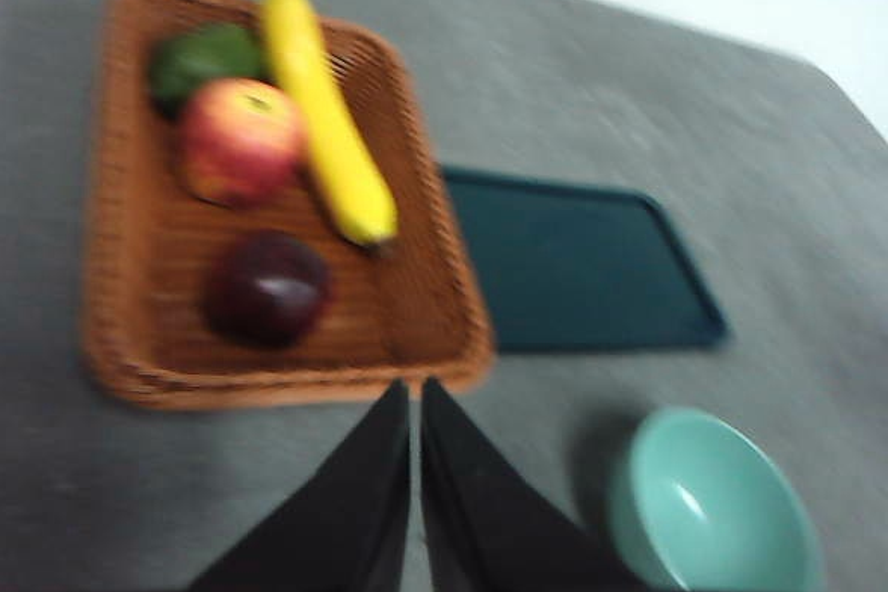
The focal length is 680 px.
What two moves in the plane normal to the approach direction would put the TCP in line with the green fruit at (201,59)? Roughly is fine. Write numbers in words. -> left: thirteen centimetres and up: three centimetres
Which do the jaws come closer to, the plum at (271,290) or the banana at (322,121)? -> the plum
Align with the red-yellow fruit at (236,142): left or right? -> left
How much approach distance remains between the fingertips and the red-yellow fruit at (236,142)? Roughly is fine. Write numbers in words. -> twenty-five centimetres
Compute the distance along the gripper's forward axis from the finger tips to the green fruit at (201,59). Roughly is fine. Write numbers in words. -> thirty-one centimetres
